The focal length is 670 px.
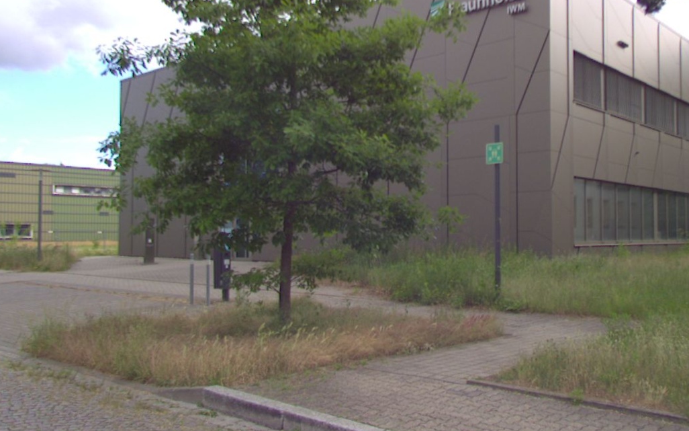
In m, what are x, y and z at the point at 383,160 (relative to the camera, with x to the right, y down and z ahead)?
(0.51, -0.67, 8.42)

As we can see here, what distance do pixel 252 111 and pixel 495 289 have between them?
23.7 feet

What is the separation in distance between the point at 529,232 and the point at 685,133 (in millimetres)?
13924

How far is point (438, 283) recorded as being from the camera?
14.9m

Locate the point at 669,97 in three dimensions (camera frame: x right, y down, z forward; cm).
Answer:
(1380, -485, 2751)

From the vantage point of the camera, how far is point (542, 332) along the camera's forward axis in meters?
10.3

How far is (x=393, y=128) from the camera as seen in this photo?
9.70m

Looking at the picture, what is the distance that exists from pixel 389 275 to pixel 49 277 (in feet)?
51.1

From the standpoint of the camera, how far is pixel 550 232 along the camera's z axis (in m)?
20.0

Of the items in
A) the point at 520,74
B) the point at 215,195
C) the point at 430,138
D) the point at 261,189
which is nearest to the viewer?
the point at 261,189

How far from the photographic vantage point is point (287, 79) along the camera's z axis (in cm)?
865

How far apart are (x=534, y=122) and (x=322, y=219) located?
13.3 metres

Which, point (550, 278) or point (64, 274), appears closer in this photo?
point (550, 278)

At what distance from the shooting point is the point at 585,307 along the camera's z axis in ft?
38.3

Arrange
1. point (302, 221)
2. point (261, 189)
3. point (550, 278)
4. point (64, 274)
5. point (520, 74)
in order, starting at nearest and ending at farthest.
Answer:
point (261, 189), point (302, 221), point (550, 278), point (520, 74), point (64, 274)

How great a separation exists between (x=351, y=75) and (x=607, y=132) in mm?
16259

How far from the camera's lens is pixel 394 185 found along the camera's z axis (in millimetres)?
8721

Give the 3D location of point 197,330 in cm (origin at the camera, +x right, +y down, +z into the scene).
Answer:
(-238, 182, 1111)

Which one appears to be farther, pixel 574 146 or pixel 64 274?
pixel 64 274

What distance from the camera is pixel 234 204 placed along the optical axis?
8.58 metres

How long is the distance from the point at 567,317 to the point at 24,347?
8736 mm

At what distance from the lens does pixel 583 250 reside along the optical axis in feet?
70.3

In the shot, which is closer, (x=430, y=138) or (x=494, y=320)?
(x=430, y=138)
